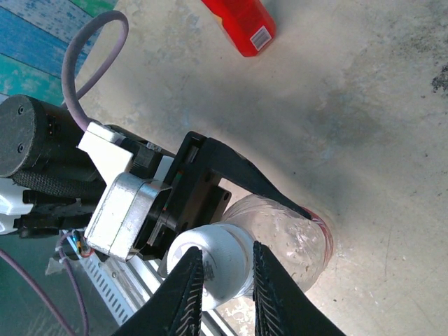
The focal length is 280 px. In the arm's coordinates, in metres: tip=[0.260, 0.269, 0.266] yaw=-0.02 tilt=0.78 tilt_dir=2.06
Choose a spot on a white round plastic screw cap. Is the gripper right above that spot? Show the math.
White round plastic screw cap: pixel (224, 271)
Where the gripper would land: (240, 255)
Offset right in the picture ≈ -0.004 m
Offset up in the picture ≈ -0.005 m
Picture right, in the arm's axes = (cos(yaw), sin(yaw)) = (cos(-0.02), sin(-0.02)) = (1.000, -0.020)
Picture up, in the arm's axes = (-sin(yaw), cos(yaw)) = (0.020, 1.000)
Move = offset right · picture right + offset up · picture up = -0.004 · (1.000, -0.020) + (-0.005) · (0.020, 1.000) = (-0.004, -0.005) m
Target = tip + move = (0.260, 0.269) + (-0.004, -0.005) = (0.256, 0.264) m
Length of the move = √((-0.004)² + (-0.005)²) = 0.006 m
Lined up (within 0.02 m)? 0.006 < 0.02, so yes
